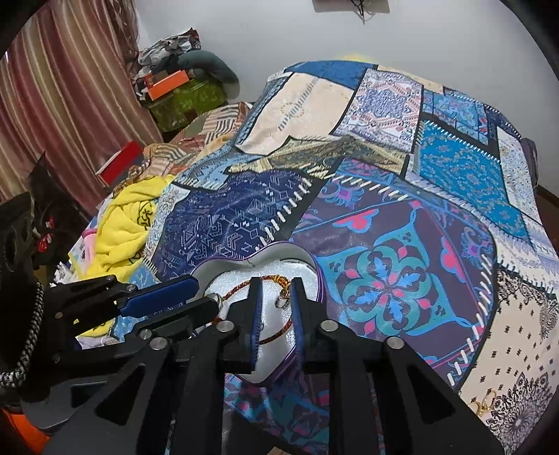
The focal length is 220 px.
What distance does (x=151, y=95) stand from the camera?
1036 millimetres

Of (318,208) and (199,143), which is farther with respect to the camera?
(199,143)

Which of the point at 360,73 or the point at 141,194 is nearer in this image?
the point at 141,194

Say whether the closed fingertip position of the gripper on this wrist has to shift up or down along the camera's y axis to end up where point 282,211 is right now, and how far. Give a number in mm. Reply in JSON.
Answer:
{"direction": "up", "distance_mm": 55}

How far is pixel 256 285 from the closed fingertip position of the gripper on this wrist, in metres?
0.023

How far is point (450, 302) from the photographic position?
4.47 inches

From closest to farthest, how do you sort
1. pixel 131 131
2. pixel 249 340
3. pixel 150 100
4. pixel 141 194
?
pixel 249 340 < pixel 141 194 < pixel 150 100 < pixel 131 131

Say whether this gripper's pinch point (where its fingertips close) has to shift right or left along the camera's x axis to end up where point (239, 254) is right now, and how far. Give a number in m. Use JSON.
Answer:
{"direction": "left", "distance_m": 0.031}

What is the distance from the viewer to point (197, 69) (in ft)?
3.584

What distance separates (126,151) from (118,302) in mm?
1141

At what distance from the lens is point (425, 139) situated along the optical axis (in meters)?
0.328

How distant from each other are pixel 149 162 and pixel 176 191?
0.617m

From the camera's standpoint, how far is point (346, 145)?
282 millimetres

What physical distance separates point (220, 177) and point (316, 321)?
27.0 centimetres

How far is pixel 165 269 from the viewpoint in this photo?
23.8cm

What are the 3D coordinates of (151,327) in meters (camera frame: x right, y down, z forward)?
(-0.064, 0.051, 0.093)

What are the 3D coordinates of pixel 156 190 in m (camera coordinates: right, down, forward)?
(-0.252, -0.089, 0.414)

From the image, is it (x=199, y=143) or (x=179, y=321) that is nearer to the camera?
(x=179, y=321)

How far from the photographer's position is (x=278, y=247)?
0.507 feet

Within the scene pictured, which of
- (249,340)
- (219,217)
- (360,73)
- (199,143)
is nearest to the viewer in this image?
(249,340)

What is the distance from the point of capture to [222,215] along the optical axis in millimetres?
214

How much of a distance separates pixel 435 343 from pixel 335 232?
0.406 ft

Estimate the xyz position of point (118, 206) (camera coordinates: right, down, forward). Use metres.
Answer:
(-0.349, -0.057, 0.398)

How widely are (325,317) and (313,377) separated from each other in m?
0.073

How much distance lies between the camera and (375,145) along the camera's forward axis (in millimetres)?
304

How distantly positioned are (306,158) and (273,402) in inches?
10.59

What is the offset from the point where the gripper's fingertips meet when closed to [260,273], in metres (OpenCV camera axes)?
(-0.010, -0.006, 0.027)
